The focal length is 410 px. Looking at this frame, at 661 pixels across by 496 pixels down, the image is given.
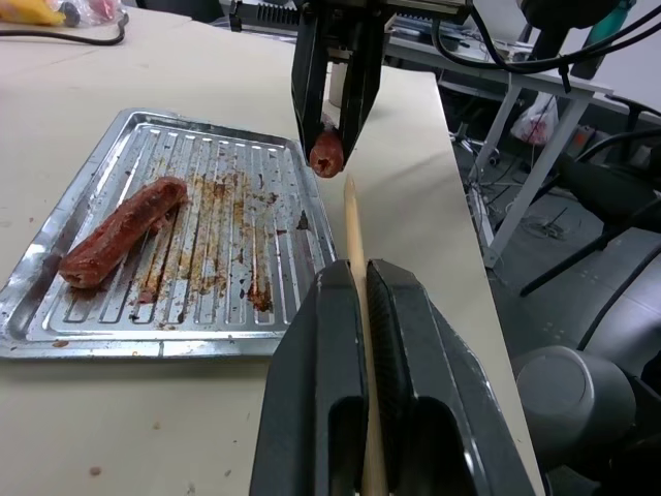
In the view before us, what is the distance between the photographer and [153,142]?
0.972 ft

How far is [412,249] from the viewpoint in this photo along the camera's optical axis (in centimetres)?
25.1

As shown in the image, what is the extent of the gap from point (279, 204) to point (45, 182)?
0.136m

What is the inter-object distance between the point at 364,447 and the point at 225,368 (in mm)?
105

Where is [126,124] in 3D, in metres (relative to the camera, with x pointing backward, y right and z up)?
(-0.300, -0.150, 0.094)

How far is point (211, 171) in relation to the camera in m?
0.283

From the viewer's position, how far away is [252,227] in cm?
23.9

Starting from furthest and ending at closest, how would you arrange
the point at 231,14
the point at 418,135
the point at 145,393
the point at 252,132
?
the point at 418,135, the point at 252,132, the point at 231,14, the point at 145,393

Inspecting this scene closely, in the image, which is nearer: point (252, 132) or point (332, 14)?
point (332, 14)

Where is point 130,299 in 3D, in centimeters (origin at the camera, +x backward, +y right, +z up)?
(-17.7, -8.7, -2.1)

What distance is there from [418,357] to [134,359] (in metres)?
0.125

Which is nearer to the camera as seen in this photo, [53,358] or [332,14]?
[53,358]

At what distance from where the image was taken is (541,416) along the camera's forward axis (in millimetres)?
340

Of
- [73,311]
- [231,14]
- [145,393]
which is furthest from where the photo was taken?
[231,14]

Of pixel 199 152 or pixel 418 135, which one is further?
pixel 418 135

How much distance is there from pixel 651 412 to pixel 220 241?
1.176ft

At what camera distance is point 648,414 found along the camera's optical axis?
1.053 ft

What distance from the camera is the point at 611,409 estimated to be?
0.319 meters

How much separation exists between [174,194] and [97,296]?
78 millimetres

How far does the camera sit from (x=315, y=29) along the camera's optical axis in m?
0.189

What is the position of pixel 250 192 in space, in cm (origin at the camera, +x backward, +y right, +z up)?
(-27.2, -5.2, 3.9)

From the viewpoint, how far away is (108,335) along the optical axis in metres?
0.159

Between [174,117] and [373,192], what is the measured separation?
0.171 meters
